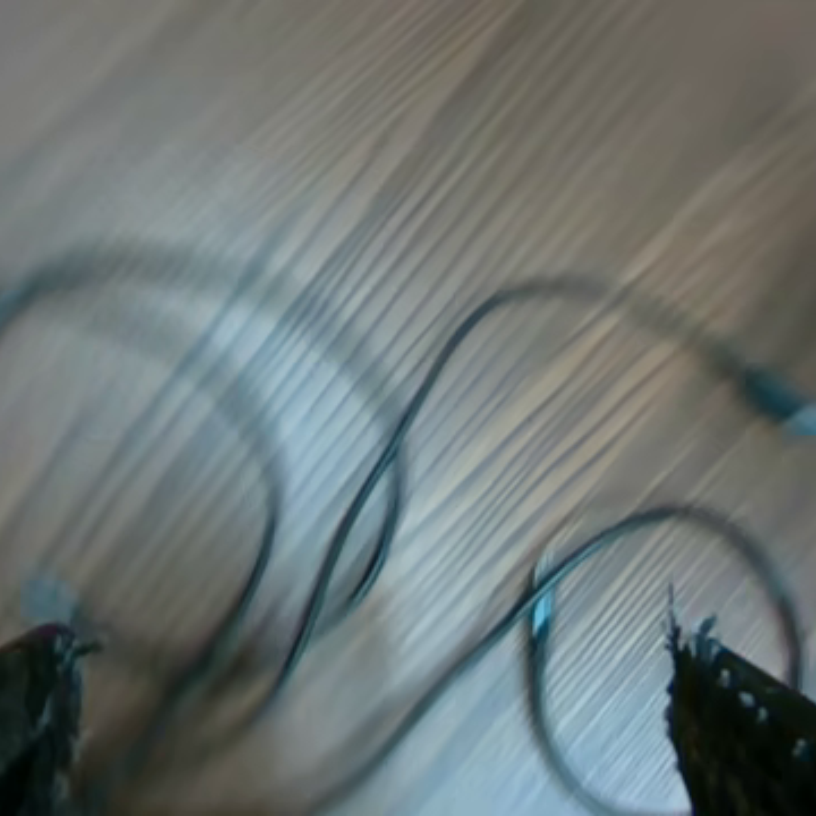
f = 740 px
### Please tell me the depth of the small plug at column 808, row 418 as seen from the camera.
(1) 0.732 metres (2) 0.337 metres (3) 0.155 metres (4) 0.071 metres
(2) 0.337 metres

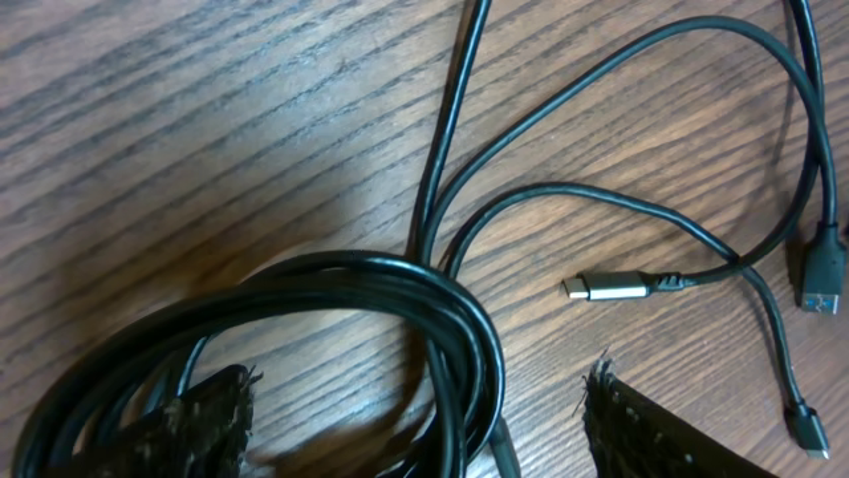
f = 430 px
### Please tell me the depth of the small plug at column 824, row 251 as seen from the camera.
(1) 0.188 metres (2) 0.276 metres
(1) 0.188 metres

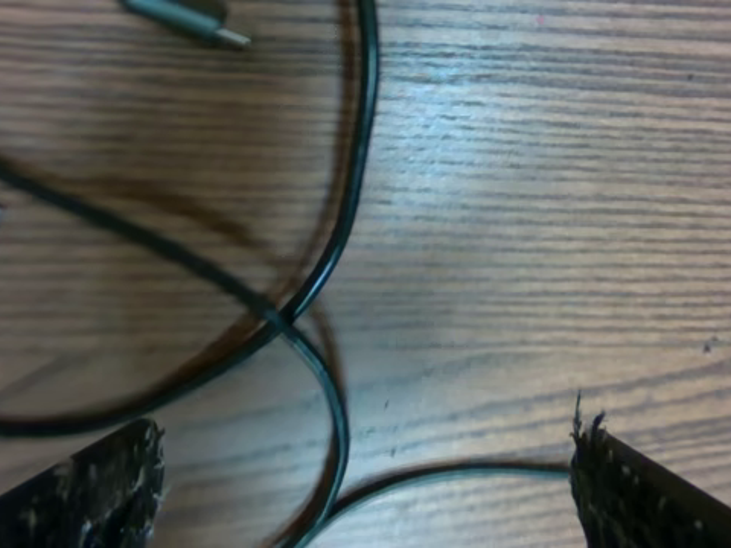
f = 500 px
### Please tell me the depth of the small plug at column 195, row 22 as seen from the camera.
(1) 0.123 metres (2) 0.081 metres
(1) 0.123 metres

